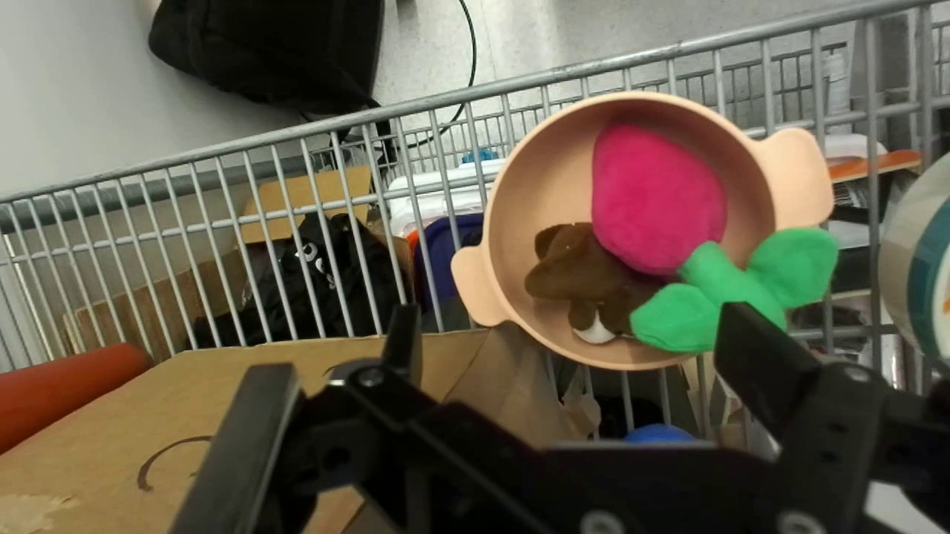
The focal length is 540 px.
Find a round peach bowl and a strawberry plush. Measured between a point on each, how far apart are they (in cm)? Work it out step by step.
Round peach bowl: at (512, 182), depth ~ 23.8 cm
Strawberry plush: at (657, 196), depth ~ 21.3 cm
Difference in the image plane ~ 5.6 cm
Depth difference = 23.8 - 21.3 = 2.5 cm
Distance = sqrt(difference in the image plane**2 + depth difference**2) = sqrt(5.6**2 + 2.5**2) = 6.1 cm
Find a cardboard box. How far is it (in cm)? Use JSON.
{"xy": [109, 426], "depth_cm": 26.1}
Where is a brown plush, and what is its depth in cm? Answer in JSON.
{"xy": [586, 275], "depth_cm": 22.4}
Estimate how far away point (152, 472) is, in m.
0.214
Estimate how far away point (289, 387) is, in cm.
10.8
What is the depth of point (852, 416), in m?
0.095
